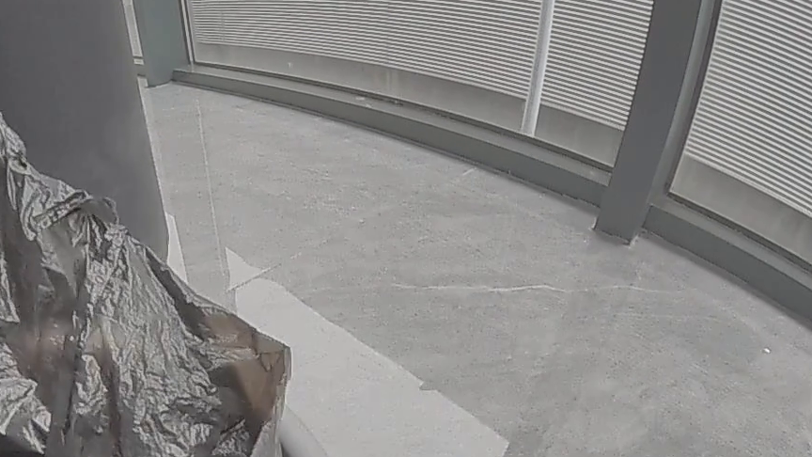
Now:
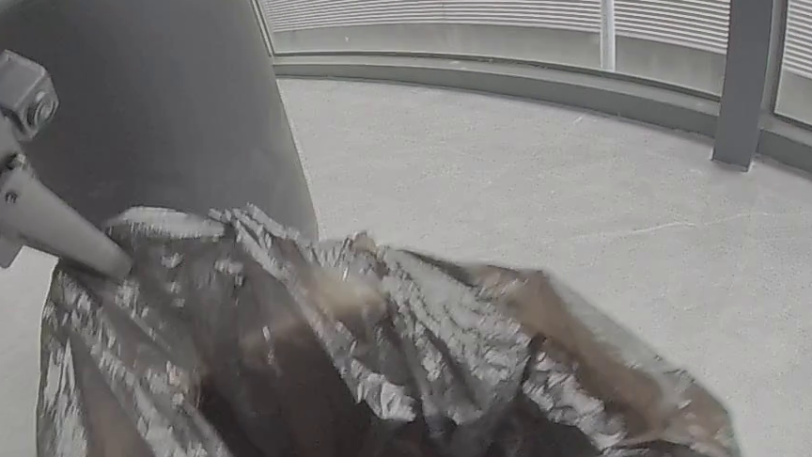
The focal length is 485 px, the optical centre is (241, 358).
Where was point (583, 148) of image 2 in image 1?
[467, 201]
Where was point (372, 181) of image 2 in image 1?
[248, 202]
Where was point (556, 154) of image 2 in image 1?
[438, 203]
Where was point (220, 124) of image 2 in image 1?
[55, 117]
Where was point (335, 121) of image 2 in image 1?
[230, 138]
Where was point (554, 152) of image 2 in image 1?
[436, 201]
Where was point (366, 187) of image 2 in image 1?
[241, 208]
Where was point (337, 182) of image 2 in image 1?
[214, 199]
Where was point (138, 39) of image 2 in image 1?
out of view
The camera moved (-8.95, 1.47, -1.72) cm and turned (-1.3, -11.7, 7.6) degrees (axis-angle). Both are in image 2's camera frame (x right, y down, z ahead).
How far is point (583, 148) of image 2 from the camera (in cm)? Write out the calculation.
Match in image 1: (467, 201)
Lens distortion: too large to triangulate
Estimated depth ~ 66.6 cm
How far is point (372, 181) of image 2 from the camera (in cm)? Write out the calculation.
Match in image 1: (248, 202)
Lens distortion: too large to triangulate
Estimated depth ~ 79.9 cm
